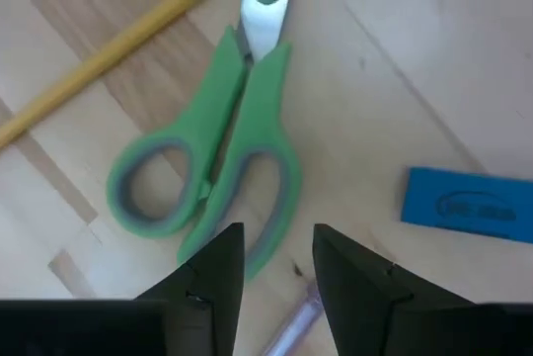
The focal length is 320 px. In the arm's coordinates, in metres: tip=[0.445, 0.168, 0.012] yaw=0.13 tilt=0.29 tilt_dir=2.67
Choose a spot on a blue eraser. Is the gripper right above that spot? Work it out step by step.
Blue eraser: pixel (482, 204)
Where the gripper would land: (286, 218)
Error right in the image ≈ 0.066 m
Error up in the image ≈ 0.011 m
Image right, in the arm's axes = (cos(yaw), sin(yaw)) = (cos(0.13), sin(0.13)) = (0.992, 0.130)
Image up, in the arm's axes = (-sin(yaw), cos(yaw)) = (-0.130, 0.992)
Move = error right · image right + error up · image up = 0.066 · (0.992, 0.130) + 0.011 · (-0.130, 0.992) = (0.064, 0.019) m
Goal = tip + move = (0.445, 0.168) + (0.064, 0.019) = (0.509, 0.187) m
Length of the move = √(0.064² + 0.019²) = 0.067 m
Lined up (within 0.02 m)? 0.067 ≥ 0.02, so no
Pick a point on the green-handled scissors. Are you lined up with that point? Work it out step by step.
Green-handled scissors: pixel (210, 167)
Where the gripper would land: (286, 218)
Error right in the image ≈ -0.030 m
Error up in the image ≈ 0.019 m
Image right, in the arm's axes = (cos(yaw), sin(yaw)) = (cos(0.13), sin(0.13)) = (0.992, 0.130)
Image up, in the arm's axes = (-sin(yaw), cos(yaw)) = (-0.130, 0.992)
Move = error right · image right + error up · image up = -0.030 · (0.992, 0.130) + 0.019 · (-0.130, 0.992) = (-0.032, 0.015) m
Goal = tip + move = (0.445, 0.168) + (-0.032, 0.015) = (0.413, 0.183) m
Length of the move = √((-0.032)² + 0.015²) = 0.035 m
Lined up (within 0.02 m)? 0.035 ≥ 0.02, so no
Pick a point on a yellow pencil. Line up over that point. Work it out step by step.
Yellow pencil: pixel (61, 87)
Where the gripper would land: (286, 218)
Error right in the image ≈ -0.098 m
Error up in the image ≈ 0.051 m
Image right, in the arm's axes = (cos(yaw), sin(yaw)) = (cos(0.13), sin(0.13)) = (0.992, 0.130)
Image up, in the arm's axes = (-sin(yaw), cos(yaw)) = (-0.130, 0.992)
Move = error right · image right + error up · image up = -0.098 · (0.992, 0.130) + 0.051 · (-0.130, 0.992) = (-0.104, 0.038) m
Goal = tip + move = (0.445, 0.168) + (-0.104, 0.038) = (0.341, 0.206) m
Length of the move = √((-0.104)² + 0.038²) = 0.111 m
Lined up before moving (within 0.02 m)? 0.111 ≥ 0.02, so no
